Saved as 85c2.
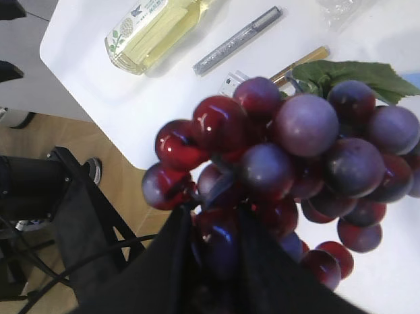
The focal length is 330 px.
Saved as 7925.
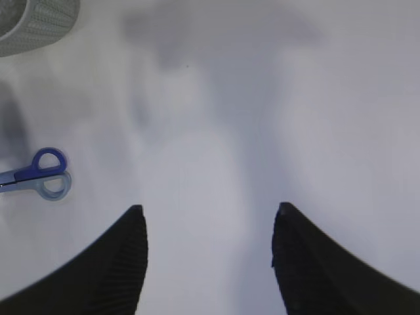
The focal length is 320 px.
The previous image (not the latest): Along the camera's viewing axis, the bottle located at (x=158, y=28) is 43 centimetres out.
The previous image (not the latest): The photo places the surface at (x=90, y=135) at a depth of 183 centimetres.
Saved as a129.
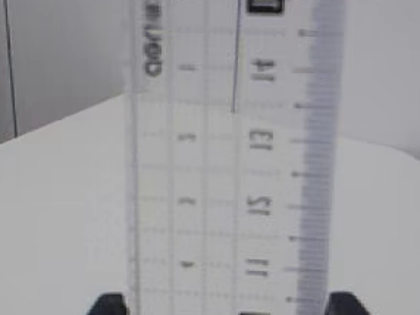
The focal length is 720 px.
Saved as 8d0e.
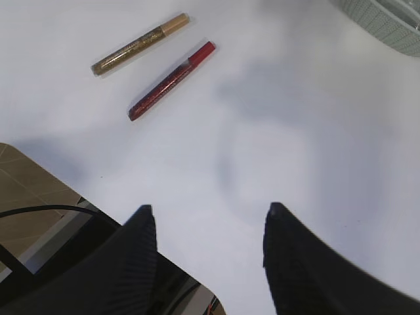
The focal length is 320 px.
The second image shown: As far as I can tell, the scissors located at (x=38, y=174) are 32 centimetres from the camera.
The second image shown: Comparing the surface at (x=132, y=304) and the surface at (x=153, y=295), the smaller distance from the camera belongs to the surface at (x=132, y=304).
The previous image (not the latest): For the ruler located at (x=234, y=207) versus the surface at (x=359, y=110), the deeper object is the surface at (x=359, y=110).
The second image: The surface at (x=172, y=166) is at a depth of 32 centimetres.
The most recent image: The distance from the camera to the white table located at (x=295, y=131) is 36 centimetres.
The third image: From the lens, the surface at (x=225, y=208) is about 11 centimetres away.
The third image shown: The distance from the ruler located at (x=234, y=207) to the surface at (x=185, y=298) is 2 centimetres.
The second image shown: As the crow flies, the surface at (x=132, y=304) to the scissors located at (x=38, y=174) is 27 centimetres.
